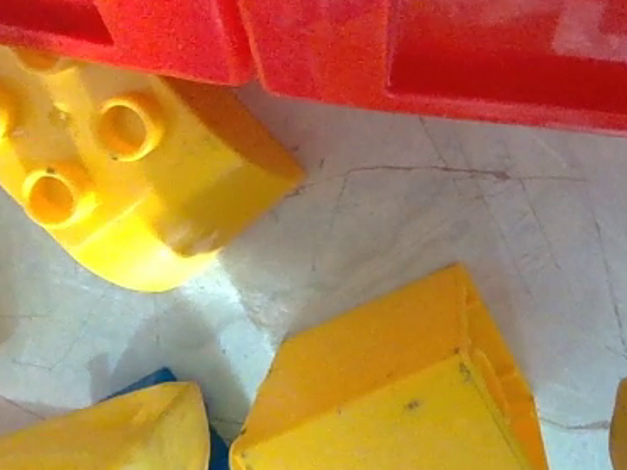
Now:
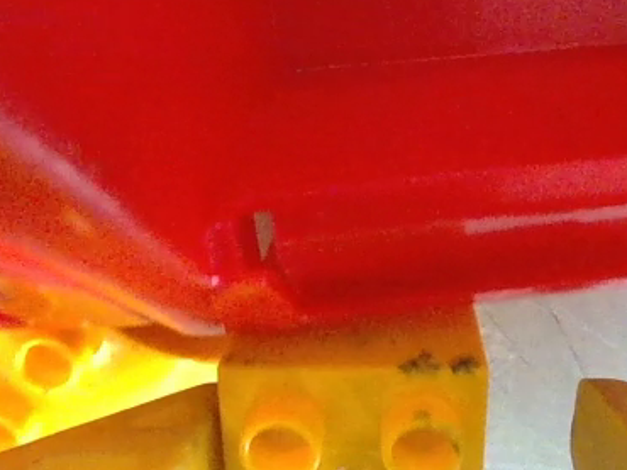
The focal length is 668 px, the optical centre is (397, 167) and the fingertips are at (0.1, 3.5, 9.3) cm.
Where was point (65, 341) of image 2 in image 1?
[145, 109]
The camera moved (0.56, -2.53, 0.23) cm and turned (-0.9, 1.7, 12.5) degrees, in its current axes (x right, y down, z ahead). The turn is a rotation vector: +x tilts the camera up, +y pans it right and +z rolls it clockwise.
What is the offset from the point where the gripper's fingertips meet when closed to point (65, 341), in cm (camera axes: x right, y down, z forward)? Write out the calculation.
In image 1: (145, 109)
Lens distortion: small
Without the rotation = (145, 109) rotated by (0.9, -1.7, -12.5) degrees = (114, 157)
Disparity in y = 157 - 341 = -184 px
Pixels from centre = 157 - 167 = -10 px
Depth = (focal length * move down - pixels from centre * move ahead) / disparity = (668 * (-2.53) - (-10) * 0.23) / (-184) = (-1690.04 - (-2.3)) / (-184) = -1687.74 / (-184) = 9.2 cm
Right of the camera = (x - centre x) * depth / focal length = (65 - 397) * 9.2 / 668 = -4.6 cm
Down from the camera = (y - centre y) * depth / focal length = (341 - 167) * 9.2 / 668 = 2.4 cm
Offset = (right, down, depth) - fingertips = (-4.6, 2.4, 9.2) - (0.1, 3.5, 9.3) = (-4.7, -1.1, -0.1) cm
Would closing now pinch that exact spot? maybe
